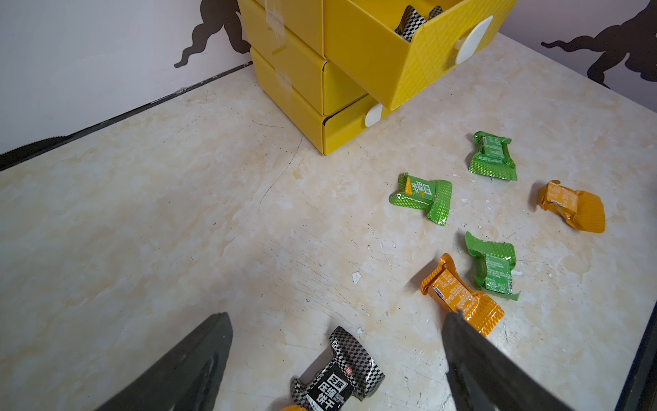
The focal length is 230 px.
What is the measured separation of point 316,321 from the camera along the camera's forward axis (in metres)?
0.261

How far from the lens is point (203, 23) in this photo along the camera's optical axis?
42.8 cm

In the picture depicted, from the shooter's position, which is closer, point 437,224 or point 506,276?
point 506,276

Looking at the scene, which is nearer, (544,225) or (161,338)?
(161,338)

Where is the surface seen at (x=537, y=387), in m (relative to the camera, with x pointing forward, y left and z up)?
(0.060, -0.054, -0.047)

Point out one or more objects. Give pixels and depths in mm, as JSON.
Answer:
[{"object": "black cookie", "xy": [337, 380], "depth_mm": 221}]

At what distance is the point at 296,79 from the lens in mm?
305

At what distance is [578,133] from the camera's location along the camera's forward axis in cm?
42.3

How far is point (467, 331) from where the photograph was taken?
80 mm

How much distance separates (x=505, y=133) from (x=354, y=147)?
0.917 ft

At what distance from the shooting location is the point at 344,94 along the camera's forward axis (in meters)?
0.297

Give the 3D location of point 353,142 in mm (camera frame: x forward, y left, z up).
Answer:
(391, -38, 85)

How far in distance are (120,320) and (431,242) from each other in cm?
38.0

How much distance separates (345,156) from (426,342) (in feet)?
0.847

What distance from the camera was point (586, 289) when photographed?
290 mm

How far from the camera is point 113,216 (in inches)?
12.25

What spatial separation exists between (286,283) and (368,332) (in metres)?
0.108

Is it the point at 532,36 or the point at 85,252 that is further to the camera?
the point at 532,36
